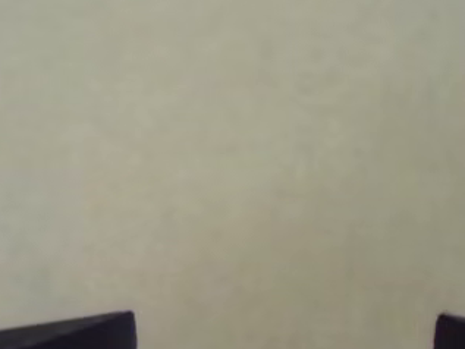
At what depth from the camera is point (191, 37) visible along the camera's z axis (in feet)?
0.96

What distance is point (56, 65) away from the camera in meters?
0.28

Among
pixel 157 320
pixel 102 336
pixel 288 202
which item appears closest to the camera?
pixel 102 336

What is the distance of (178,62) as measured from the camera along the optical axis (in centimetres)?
28.9

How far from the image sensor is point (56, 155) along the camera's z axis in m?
0.27

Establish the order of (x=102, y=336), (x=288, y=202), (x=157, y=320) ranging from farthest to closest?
(x=288, y=202) → (x=157, y=320) → (x=102, y=336)

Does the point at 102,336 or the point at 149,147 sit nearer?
the point at 102,336

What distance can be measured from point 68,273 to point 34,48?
0.13 m

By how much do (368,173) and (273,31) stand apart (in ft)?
0.34

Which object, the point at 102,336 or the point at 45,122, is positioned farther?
the point at 45,122

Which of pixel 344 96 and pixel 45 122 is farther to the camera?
pixel 344 96

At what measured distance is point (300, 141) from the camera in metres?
0.28

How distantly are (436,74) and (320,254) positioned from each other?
0.15 m

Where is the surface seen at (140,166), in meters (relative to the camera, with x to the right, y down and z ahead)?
(-0.050, -0.005, 0.270)

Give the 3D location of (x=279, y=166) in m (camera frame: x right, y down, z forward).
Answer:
(0.026, -0.005, 0.280)

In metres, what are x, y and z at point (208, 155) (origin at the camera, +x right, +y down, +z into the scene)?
(-0.013, -0.011, 0.276)

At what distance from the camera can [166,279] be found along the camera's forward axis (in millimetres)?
256

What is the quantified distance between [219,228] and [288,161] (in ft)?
0.18

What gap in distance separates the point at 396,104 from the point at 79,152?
0.622 ft

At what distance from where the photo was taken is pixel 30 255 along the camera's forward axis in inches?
9.84

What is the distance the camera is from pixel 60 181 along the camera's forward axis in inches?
10.32

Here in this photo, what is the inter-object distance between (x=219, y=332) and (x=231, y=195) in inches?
2.86

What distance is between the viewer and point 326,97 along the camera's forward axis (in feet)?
0.97
